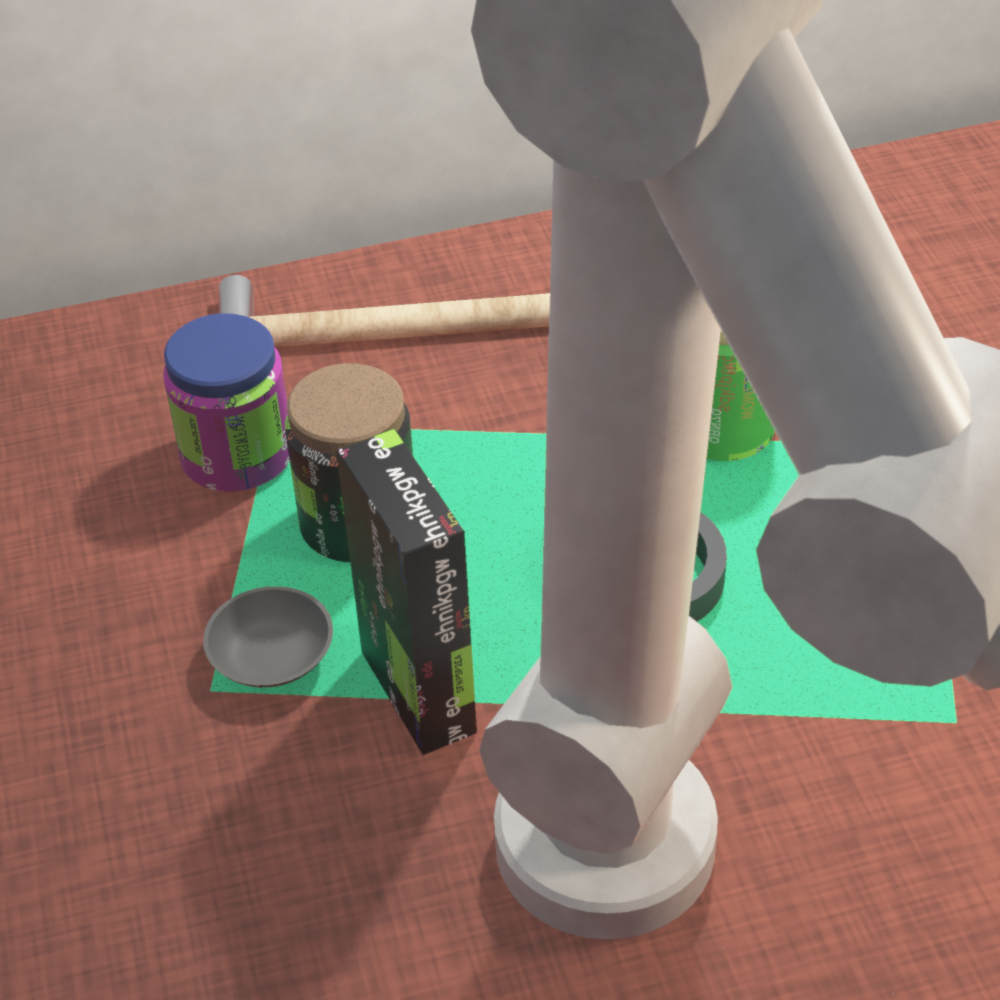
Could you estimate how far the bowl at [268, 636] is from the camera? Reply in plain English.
From where the picture was taken, the bowl at [268, 636] is about 4.2 ft away.
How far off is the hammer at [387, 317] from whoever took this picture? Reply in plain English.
The distance from the camera to the hammer at [387, 317] is 4.8 ft.
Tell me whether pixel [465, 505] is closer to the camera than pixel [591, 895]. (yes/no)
No.
